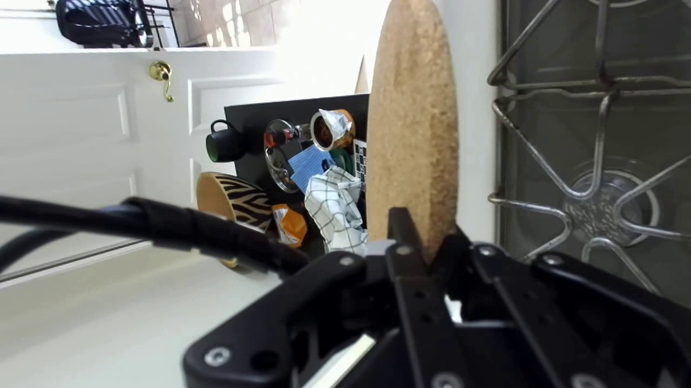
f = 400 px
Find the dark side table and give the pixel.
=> column 302, row 110
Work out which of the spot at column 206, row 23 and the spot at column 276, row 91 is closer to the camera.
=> the spot at column 276, row 91
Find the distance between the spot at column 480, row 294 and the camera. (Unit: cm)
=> ~11.1 centimetres
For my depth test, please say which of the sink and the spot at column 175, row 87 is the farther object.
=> not found
